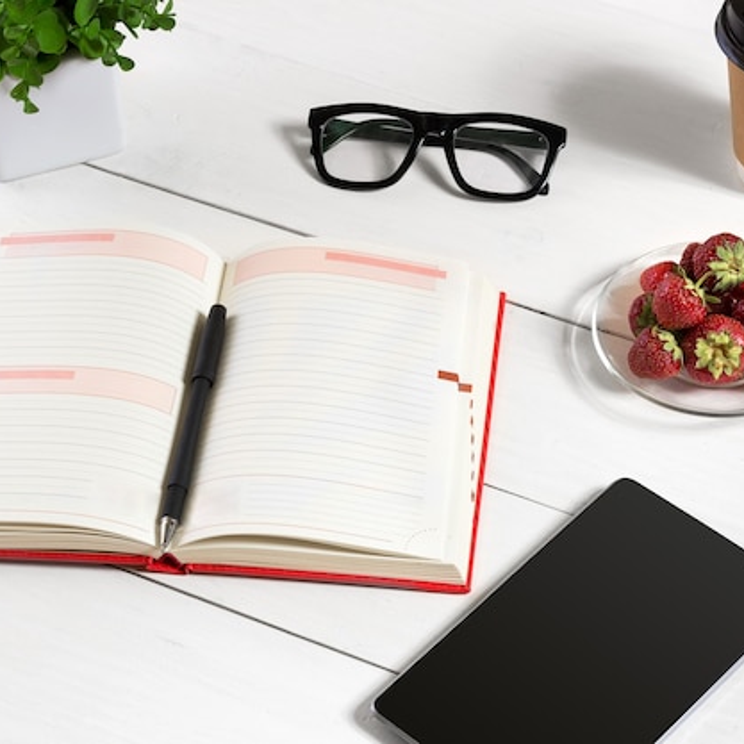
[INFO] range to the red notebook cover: 4 ft.
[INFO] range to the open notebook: 4 ft.
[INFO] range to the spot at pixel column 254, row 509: 4 ft.
